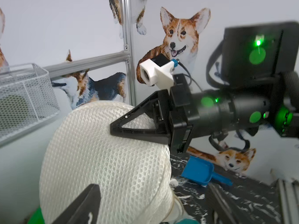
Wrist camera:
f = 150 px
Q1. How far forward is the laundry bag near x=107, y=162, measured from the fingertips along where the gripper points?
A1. 6.6 cm

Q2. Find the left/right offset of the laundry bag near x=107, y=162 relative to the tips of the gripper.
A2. left: 5.4 cm

